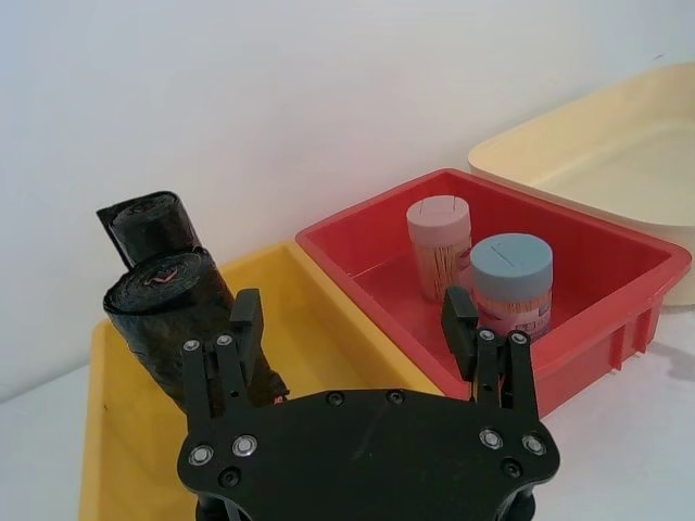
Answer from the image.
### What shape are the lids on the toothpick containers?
Round, like short cylinders.

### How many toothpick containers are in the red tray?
There are two toothpick containers in the red tray.

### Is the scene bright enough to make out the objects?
Yes, the scene is well lit and the objects are easy to make out.

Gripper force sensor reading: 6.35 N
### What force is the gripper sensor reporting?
The gripper sensor is reporting a force of 6.35 N.

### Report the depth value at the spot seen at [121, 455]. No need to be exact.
The spot seen at [121, 455] sits 26 cm from the camera.

